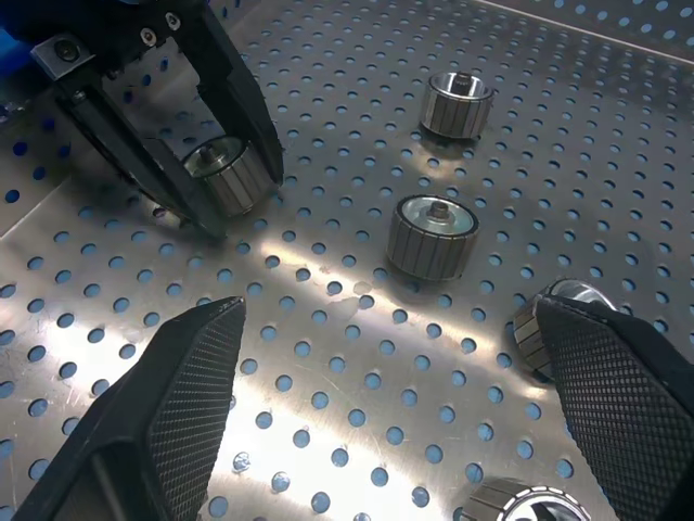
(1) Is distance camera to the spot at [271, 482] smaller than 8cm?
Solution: no
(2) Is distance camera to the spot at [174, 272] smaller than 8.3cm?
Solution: no
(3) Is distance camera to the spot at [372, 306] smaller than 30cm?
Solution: yes
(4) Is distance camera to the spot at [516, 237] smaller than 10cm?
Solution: no
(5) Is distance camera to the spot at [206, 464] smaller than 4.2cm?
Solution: no
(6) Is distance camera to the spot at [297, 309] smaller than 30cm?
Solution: yes
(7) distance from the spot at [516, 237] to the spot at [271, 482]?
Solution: approximately 15.9cm
